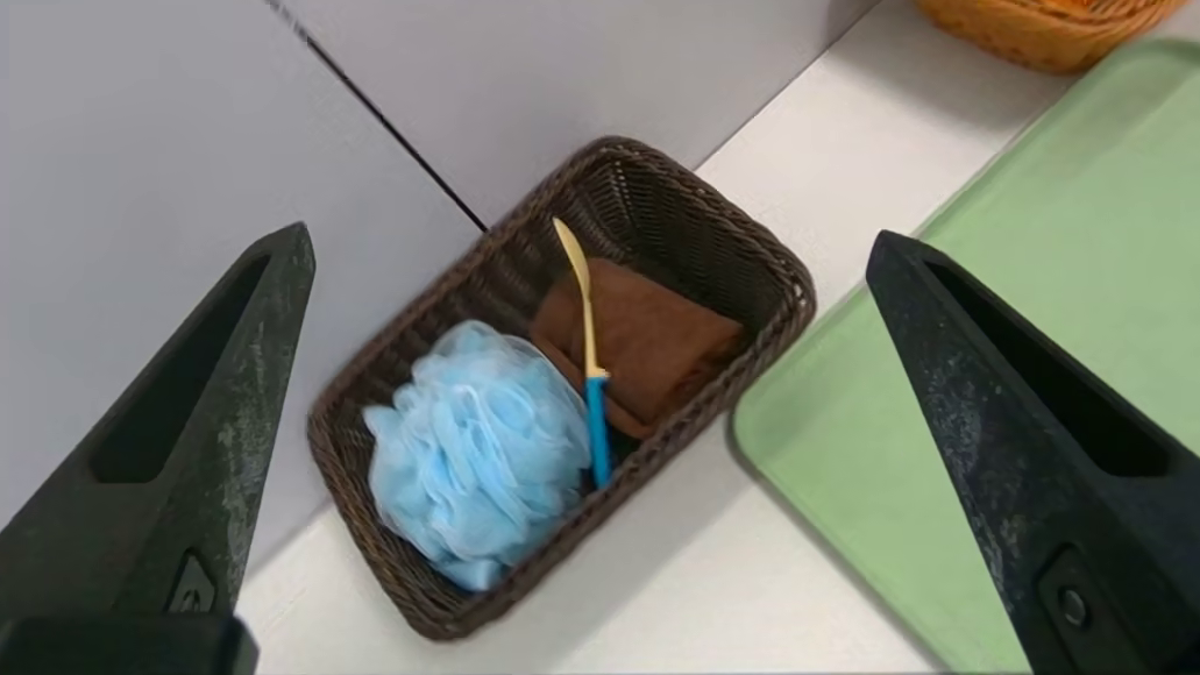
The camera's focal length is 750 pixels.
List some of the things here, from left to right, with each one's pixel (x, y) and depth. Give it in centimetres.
dark brown wicker basket: [627, 203], 52.7 cm
brown folded cloth: [658, 347], 45.5 cm

